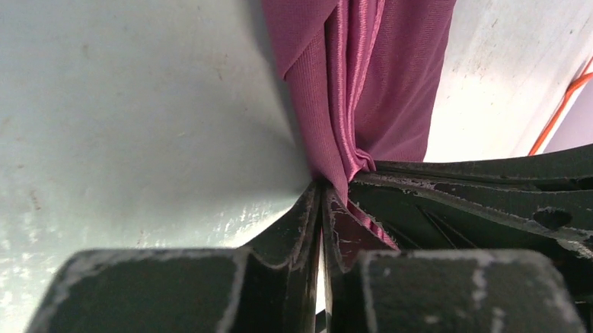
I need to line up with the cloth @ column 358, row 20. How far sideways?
Right: 1.4 cm.
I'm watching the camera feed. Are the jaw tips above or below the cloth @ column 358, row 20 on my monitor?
Below.
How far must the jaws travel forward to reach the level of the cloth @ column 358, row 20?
2.0 cm.
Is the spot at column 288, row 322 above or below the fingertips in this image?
Below.
